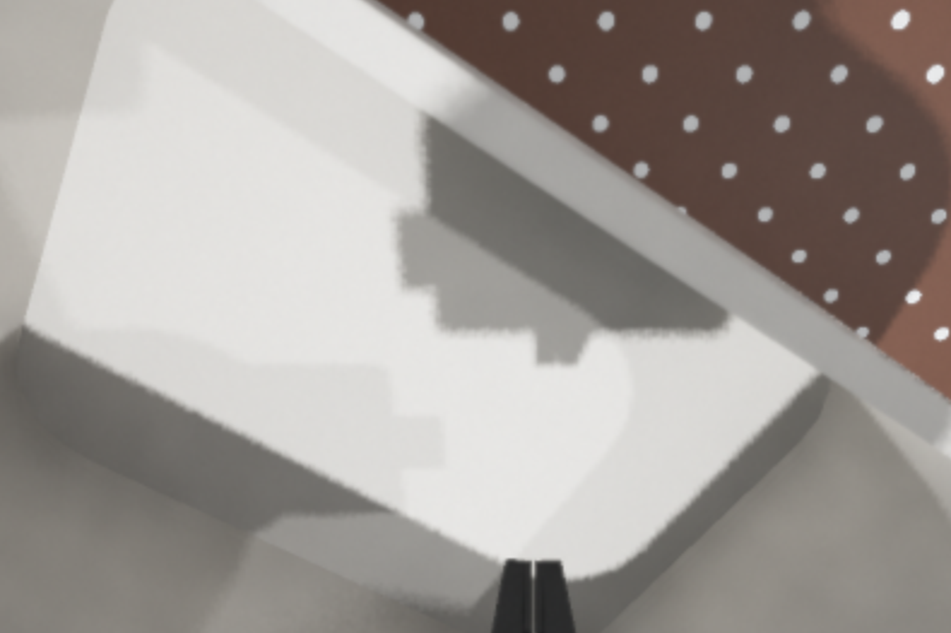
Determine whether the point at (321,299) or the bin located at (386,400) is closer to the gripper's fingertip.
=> The bin located at (386,400)
